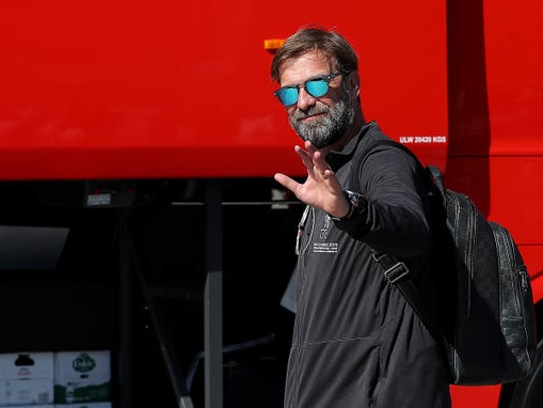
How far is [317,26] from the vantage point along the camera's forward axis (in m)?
6.84

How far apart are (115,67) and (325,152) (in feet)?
7.39

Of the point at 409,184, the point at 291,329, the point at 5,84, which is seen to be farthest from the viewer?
the point at 291,329

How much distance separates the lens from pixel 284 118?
7442 millimetres

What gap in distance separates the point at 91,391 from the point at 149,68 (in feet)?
5.90

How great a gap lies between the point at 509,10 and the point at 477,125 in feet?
1.54

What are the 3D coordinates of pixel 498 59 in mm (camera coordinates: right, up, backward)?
(869, 553, -8091)

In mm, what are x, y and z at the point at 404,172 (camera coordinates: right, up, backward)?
(285, 67, -4513)

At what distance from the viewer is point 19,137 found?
7058 millimetres

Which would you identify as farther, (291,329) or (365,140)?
(291,329)

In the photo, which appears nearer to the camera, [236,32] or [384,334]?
[384,334]

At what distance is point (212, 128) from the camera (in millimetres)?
7327

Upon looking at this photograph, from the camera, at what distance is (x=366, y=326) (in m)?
4.66

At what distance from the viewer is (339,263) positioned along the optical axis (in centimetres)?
471

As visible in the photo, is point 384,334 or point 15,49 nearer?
point 384,334

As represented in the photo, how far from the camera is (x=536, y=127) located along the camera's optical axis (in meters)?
8.13

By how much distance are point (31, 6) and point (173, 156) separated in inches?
28.0

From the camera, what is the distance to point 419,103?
7.63 meters

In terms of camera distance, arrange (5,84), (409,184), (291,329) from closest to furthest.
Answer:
(409,184)
(5,84)
(291,329)

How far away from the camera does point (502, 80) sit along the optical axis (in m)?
8.09

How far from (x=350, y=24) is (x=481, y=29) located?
75cm

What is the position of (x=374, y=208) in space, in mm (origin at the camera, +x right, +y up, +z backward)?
(201, -9, -4107)

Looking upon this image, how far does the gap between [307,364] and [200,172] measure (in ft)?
8.60
